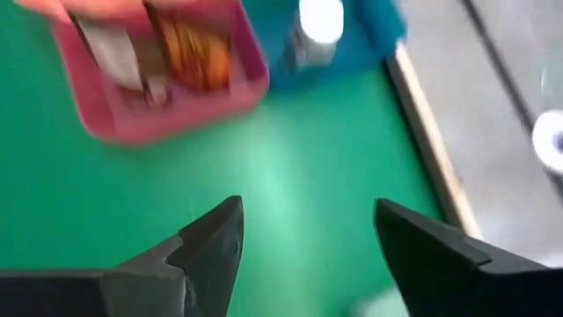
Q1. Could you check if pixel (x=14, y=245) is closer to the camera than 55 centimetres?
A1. yes

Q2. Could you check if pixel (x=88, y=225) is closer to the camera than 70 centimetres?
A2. yes

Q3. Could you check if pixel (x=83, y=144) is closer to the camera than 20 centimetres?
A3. no

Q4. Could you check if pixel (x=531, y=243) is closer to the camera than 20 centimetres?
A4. no

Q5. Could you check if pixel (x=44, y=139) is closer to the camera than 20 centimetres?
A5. no

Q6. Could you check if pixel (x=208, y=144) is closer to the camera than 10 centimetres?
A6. no

